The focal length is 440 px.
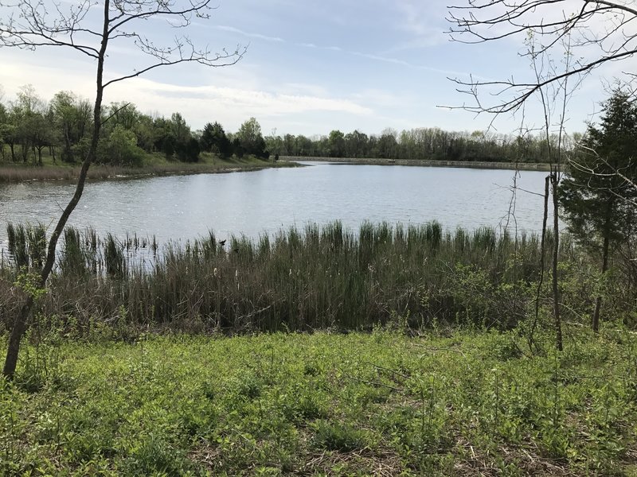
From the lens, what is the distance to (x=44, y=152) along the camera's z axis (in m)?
52.2

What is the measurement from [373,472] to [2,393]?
9.46 ft

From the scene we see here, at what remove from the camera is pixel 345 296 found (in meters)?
8.63

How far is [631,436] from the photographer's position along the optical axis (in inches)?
117

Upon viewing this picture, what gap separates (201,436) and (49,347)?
10.2ft

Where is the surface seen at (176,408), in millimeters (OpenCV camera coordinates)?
(-1031, 1234, 3215)

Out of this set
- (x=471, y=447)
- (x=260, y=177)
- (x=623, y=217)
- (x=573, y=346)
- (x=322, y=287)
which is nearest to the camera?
(x=471, y=447)

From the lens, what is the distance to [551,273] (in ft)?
20.8

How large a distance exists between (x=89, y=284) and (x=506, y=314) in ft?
25.0

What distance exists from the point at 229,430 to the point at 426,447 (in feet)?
4.32

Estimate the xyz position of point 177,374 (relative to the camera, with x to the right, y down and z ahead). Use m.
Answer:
(-1.31, 1.27, 4.14)

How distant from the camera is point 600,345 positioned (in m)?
5.15

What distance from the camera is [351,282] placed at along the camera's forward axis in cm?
909

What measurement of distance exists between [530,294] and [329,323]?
3520 millimetres

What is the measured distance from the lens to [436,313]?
8.80 metres

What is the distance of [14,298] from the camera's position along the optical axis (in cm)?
746

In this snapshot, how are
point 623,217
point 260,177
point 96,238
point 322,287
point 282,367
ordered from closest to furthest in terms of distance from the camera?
point 282,367 < point 623,217 < point 322,287 < point 96,238 < point 260,177

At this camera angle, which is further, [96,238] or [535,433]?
[96,238]

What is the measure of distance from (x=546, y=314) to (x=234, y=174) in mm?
53644

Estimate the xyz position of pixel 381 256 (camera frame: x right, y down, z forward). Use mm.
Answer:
(1496, 429, 10602)

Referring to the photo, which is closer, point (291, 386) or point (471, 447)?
point (471, 447)

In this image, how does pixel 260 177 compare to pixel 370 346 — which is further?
pixel 260 177

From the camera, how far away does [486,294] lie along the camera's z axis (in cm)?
748
